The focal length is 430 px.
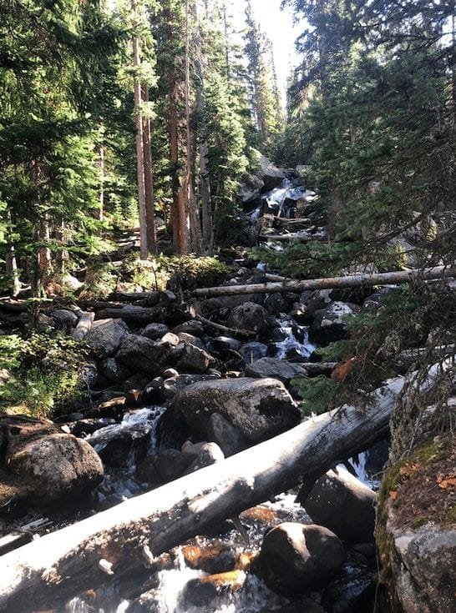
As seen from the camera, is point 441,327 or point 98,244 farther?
point 98,244

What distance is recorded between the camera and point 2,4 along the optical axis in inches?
309

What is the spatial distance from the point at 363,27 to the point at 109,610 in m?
8.66

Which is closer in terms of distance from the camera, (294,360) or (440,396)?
(440,396)

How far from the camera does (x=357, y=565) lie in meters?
5.87

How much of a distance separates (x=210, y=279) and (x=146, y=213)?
20.3 feet

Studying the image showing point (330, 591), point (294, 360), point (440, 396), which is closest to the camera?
point (440, 396)

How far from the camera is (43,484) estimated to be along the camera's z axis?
6.87 metres

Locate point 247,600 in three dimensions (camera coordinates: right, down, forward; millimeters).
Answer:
(254, 3818, 5574)

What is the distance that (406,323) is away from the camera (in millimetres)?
4449

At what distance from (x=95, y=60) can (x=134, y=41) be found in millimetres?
11912

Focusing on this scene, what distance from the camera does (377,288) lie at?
52.7 ft

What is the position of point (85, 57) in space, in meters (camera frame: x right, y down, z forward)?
(-2.92, -5.10, 8.82)

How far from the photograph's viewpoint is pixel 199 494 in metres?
5.58

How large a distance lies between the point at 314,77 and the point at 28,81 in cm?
2315

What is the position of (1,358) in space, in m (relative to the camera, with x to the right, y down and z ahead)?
(-3.51, 0.80, 6.67)

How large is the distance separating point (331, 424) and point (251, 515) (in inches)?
88.0

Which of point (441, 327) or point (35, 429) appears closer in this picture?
point (441, 327)

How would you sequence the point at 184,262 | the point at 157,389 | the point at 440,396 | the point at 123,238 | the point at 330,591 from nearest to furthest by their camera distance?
the point at 440,396
the point at 330,591
the point at 157,389
the point at 184,262
the point at 123,238

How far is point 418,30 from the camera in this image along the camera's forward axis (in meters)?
6.08

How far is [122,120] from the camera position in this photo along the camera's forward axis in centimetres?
1095

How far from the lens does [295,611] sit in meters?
5.32

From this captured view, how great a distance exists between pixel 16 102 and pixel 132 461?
7.99 m
